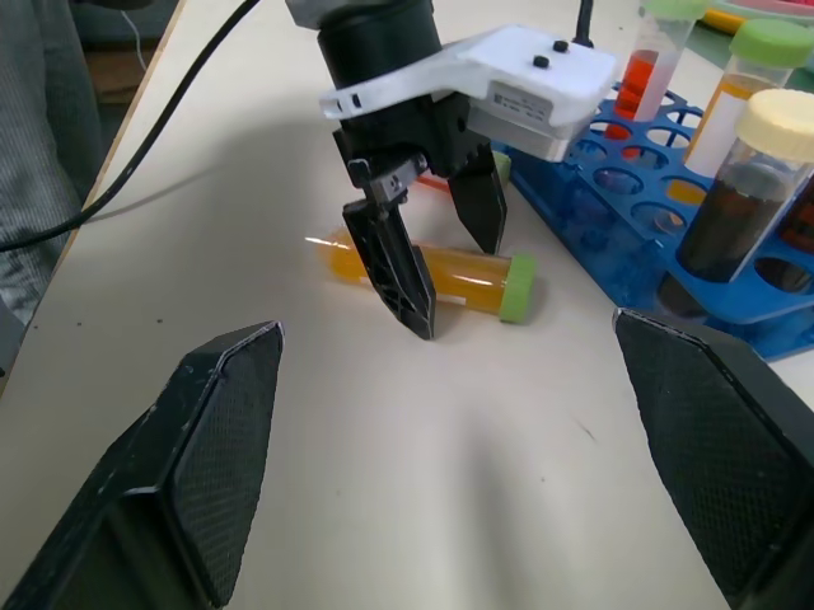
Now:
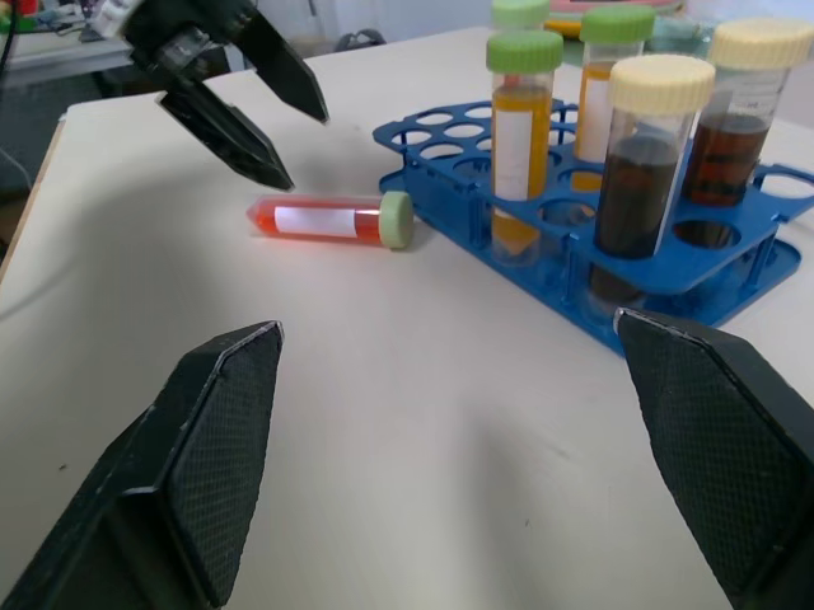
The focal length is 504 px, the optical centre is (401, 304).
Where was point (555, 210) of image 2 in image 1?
[646, 211]
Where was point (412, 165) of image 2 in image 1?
hidden
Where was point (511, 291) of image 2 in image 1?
[581, 276]
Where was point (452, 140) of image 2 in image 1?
hidden
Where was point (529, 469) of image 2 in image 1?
[556, 434]
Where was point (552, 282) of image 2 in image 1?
[621, 277]
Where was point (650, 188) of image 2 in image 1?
[749, 220]
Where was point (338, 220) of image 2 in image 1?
hidden
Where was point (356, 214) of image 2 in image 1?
hidden
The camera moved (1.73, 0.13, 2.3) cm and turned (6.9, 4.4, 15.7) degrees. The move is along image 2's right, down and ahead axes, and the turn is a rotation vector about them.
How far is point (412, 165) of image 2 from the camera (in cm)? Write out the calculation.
Same point in image 1: hidden, so can't triangulate
Estimated depth ≈ 32.8 cm
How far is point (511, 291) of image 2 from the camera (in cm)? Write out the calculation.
Same point in image 1: (581, 276)
Lens distortion: small
Corrected for the turn = (581, 276) rotated by (-6.9, -4.4, -15.7) degrees = (532, 295)
Shift in x = 532 − 511 = 21 px
Pixels from centre = 532 − 401 = 131 px
Depth = (focal length × move right − pixels from centre × move ahead) / shift = (504 × 1.73 − 131 × 2.3) / 21 = (871.92 − 301.3) / 21 = 570.62 / 21 = 27.2 cm
